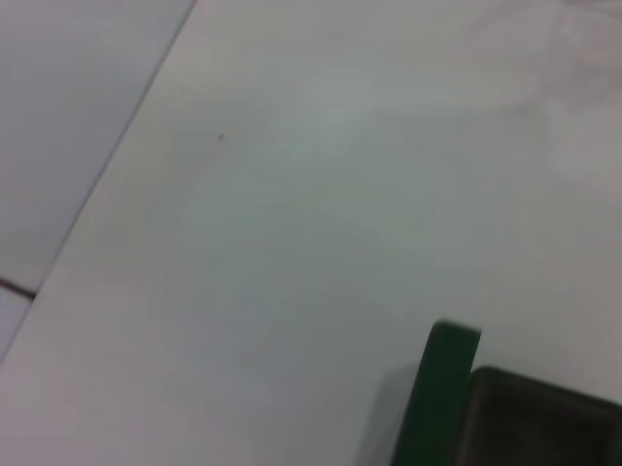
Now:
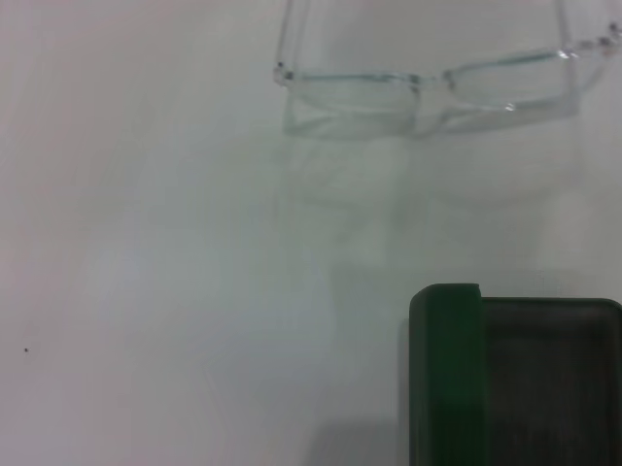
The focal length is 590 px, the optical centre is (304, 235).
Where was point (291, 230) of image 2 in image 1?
[538, 89]
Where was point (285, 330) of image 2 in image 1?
[512, 173]
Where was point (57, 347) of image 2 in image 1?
[255, 145]
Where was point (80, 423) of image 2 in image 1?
[263, 215]
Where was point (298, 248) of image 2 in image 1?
[544, 105]
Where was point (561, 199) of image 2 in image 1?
out of view
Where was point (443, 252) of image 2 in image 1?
out of view
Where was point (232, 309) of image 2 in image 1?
[457, 145]
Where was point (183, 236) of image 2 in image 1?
[415, 76]
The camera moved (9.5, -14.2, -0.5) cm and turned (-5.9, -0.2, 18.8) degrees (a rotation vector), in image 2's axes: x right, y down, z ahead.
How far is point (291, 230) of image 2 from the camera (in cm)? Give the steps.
Same point in image 1: (538, 89)
Lens distortion: small
Without the rotation = (538, 89) rotated by (5.9, 0.2, -18.8) degrees = (477, -48)
Parallax in y = -48 − 230 = -278 px
Pixels from centre = -48 − 235 = -283 px
Depth = (focal length × move down − pixels from centre × move ahead) / parallax = (590 × (-14.2) − (-283) × (-0.5)) / (-278) = (-8378 − 141.5) / (-278) = -8519.5 / (-278) = 30.6 cm
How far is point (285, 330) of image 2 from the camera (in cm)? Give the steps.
Same point in image 1: (512, 173)
Lens distortion: small
Without the rotation = (512, 173) rotated by (5.9, 0.2, -18.8) degrees = (477, 46)
Parallax in y = 46 − 330 = -284 px
Pixels from centre = 46 − 235 = -189 px
Depth = (focal length × move down − pixels from centre × move ahead) / parallax = (590 × (-14.2) − (-189) × (-0.5)) / (-284) = (-8378 − 94.5) / (-284) = -8472.5 / (-284) = 29.8 cm
